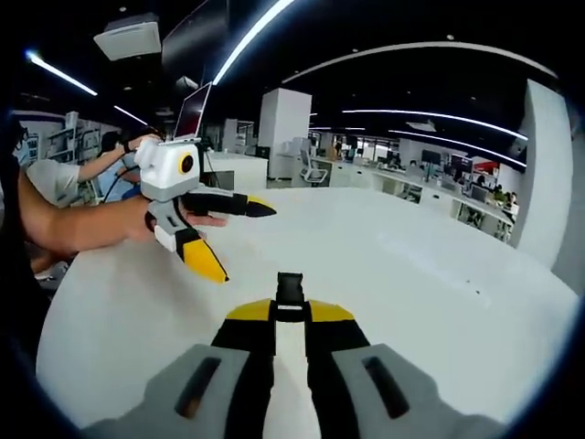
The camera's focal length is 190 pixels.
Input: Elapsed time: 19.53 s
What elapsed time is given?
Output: The elapsed time given is 19.53 s.
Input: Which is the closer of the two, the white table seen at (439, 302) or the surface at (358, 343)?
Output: surface at (358, 343)
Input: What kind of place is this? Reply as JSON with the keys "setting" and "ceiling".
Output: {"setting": "open-plan office", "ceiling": "dark with long strip lights"}
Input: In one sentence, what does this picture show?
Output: A wide-angle view of an open office, where a person's arm rests on a white table beside a white gripper device with black and yellow fingers, and another gripper's jaws are at the bottom of the view.
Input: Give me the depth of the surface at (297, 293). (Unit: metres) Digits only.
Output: 0.13
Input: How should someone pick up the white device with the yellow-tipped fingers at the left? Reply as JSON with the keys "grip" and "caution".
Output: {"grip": "hold it by its solid white body", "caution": "avoid pulling on the movable fingers or bumping the lens"}
